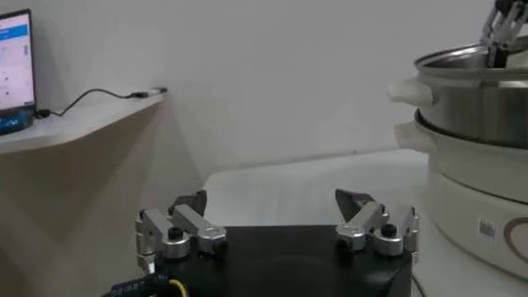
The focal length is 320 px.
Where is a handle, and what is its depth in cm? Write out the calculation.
Location: (410, 91)
Opposite edges: (389, 86), (432, 96)
Size in pixels = √((432 - 389)² + (96 - 86)²) = 44 px
Physical size ≈ 5.2 cm
Depth = focal length × physical size / size in pixels = 320 × 5.2 / 44 = 37.8 cm
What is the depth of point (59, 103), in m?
0.814
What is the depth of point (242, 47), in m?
0.718
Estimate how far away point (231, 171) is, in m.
0.770
